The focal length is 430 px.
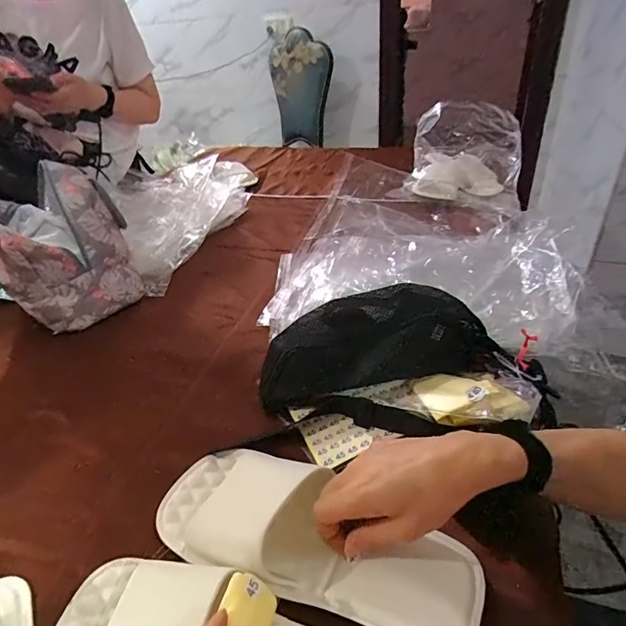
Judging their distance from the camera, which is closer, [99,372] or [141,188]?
[99,372]

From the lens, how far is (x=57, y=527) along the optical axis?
40.1 cm

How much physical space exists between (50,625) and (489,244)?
0.685m

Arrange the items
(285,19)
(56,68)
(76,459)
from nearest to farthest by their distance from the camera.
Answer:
(76,459)
(56,68)
(285,19)

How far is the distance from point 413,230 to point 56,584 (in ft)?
1.960

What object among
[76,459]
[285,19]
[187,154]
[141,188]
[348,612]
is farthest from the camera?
[187,154]

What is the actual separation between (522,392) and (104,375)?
0.513m

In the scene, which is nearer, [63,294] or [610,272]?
[63,294]

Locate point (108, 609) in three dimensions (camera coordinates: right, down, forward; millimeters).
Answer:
(-157, 227, 332)

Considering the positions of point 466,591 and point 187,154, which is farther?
point 187,154

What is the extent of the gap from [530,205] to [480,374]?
7.052 feet

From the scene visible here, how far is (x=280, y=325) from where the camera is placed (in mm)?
620

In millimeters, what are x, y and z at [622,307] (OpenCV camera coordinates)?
(1105, -19, 1544)

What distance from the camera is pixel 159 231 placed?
2.824 ft

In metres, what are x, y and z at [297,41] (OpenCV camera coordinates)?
(-0.084, -1.440, 2.299)

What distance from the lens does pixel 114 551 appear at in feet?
1.238

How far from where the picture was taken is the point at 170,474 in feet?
1.442

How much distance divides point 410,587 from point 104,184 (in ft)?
3.691

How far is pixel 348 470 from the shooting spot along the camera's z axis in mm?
340

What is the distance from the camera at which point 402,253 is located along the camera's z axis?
0.738m

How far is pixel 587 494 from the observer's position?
35.0 cm

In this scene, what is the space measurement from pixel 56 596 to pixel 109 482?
0.344ft

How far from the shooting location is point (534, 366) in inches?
20.82
